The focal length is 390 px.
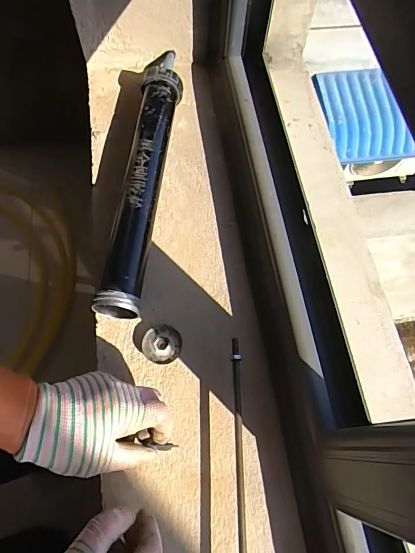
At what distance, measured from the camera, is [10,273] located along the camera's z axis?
2.52 meters

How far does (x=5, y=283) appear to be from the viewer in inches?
99.83

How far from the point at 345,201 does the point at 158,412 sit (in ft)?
1.34

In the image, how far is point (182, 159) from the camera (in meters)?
0.60

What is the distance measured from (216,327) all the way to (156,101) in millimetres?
344

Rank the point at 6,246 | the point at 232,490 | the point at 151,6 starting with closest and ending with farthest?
the point at 232,490 → the point at 151,6 → the point at 6,246

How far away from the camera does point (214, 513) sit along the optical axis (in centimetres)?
41.5

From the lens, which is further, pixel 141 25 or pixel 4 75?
pixel 4 75

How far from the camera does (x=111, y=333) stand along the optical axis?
1.603 ft

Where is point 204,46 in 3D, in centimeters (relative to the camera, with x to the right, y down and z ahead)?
(-0.6, -39.7, 66.6)

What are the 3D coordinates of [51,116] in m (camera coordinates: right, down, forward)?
(-0.566, -0.582, 1.404)

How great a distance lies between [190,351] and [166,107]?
35.7 centimetres

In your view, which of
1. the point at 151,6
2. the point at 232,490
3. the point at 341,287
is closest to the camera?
the point at 232,490

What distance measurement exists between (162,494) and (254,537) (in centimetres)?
10.7

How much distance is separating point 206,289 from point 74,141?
1.21m

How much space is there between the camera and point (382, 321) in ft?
1.66

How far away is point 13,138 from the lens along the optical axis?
4.917 feet

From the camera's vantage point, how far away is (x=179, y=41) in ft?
2.11

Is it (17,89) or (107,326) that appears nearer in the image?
(107,326)

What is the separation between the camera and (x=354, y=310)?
512 mm

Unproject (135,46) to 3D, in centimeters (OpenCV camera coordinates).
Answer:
(-11.8, -38.0, 63.8)

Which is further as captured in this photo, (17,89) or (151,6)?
(17,89)

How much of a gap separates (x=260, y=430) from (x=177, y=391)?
0.360 ft
